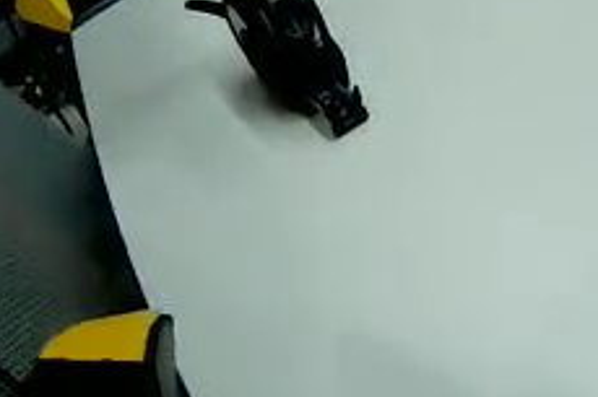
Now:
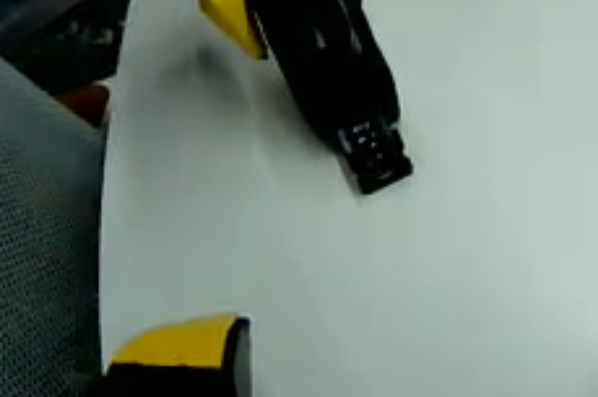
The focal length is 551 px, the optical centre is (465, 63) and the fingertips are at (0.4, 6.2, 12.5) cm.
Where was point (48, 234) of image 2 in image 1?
[65, 233]
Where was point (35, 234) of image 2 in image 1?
[55, 232]
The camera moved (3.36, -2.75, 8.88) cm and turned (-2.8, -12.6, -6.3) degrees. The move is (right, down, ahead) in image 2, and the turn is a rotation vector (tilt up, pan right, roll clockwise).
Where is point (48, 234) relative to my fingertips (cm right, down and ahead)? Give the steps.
Same point in image 1: (65, 233)
Lens distortion: too large to triangulate
Depth ≈ 21.6 cm
Right of the camera ≈ -21.7 cm
Down from the camera ≈ 9.0 cm
Offset = (right, down, depth) − fingertips = (-21.7, 9.0, 21.6) − (0.4, 6.2, 12.5) = (-22.1, 2.8, 9.1) cm
Between the fingers? no
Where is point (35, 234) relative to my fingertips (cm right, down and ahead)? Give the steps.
Same point in image 1: (55, 232)
Lens distortion: too large to triangulate
Depth ≈ 20.7 cm
Right of the camera ≈ -21.9 cm
Down from the camera ≈ 8.7 cm
Offset = (right, down, depth) − fingertips = (-21.9, 8.7, 20.7) − (0.4, 6.2, 12.5) = (-22.3, 2.5, 8.2) cm
Between the fingers? no
